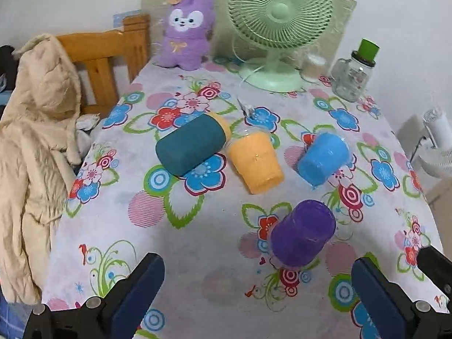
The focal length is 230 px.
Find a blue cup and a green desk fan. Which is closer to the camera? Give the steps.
Blue cup: pixel (328, 152), depth: about 33.9 cm
Green desk fan: pixel (279, 3), depth: about 30.5 cm
Depths: 30.5 < 33.9
Answer: green desk fan
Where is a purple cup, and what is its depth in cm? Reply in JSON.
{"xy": [300, 236], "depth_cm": 23.1}
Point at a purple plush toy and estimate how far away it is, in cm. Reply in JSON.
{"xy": [190, 19], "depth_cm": 42.2}
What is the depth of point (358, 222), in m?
0.347
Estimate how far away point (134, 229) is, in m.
0.272
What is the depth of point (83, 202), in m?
0.272
